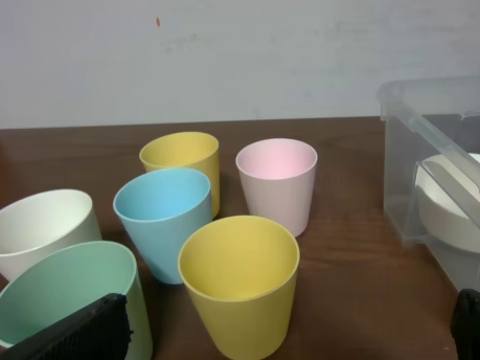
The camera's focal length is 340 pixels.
Input: How wide is the yellow cup at column 241, row 252 from the gripper's point of view (cm)?
Output: 6.8 cm.
Input: the depth at the green cup at column 89, row 271 (cm)?
Output: 23.3 cm.
Input: Please tell me how long the yellow cup at column 241, row 252 is. [cm]
Output: 9.7 cm.
